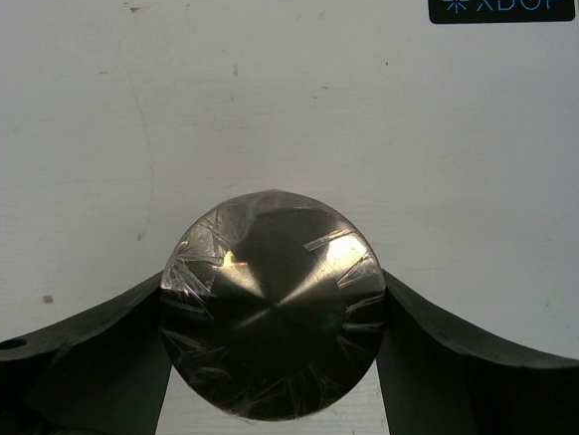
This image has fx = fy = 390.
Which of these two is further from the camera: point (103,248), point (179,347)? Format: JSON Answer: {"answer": "point (103,248)"}
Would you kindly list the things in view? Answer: A round shiny metallic object, dark gripper fingers, a pale surface, a black label
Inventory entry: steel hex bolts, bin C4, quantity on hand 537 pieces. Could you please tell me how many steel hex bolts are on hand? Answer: There are 537 pieces on hand.
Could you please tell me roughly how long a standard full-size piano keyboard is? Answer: A standard 88-key piano keyboard is roughly 1.2 metres long.
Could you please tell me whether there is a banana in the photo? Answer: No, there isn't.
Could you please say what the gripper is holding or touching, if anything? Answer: The gripper appears to be holding a round, shiny metallic object with clear, wrinkled wrap around its edge.
